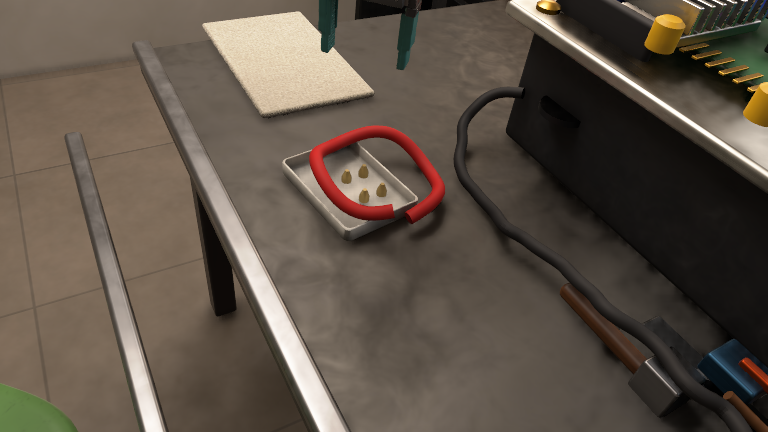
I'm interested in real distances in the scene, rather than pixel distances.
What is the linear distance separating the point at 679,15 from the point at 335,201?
49.2 centimetres

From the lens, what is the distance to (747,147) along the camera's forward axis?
625 mm

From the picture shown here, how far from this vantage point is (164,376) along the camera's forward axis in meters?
1.44

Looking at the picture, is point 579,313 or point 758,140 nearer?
point 758,140

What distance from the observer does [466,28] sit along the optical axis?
1.34 m

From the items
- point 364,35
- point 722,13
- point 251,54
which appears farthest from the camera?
point 364,35

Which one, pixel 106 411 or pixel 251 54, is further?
pixel 106 411

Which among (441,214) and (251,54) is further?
(251,54)

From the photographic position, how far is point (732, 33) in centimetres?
77.1

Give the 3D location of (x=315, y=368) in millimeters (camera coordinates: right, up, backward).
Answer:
(-74, -165, -626)

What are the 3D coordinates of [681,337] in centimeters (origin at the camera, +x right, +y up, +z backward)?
(36.7, -15.0, -71.2)

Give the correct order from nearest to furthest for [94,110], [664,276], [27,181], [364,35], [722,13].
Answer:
[722,13] → [664,276] → [364,35] → [27,181] → [94,110]

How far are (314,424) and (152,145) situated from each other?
176.3 cm

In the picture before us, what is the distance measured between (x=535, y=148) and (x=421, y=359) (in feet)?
1.50

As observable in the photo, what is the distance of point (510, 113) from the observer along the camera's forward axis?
998 millimetres

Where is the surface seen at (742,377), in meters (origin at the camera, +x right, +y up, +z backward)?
(0.382, -0.172, -0.615)

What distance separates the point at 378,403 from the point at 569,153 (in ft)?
1.65

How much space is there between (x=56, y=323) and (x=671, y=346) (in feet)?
4.83

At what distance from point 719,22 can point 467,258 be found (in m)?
0.44

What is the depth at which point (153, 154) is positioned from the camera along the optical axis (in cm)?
206.0

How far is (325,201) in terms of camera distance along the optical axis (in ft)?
2.78

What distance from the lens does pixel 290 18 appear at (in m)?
1.25

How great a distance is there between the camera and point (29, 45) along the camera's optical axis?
2279mm
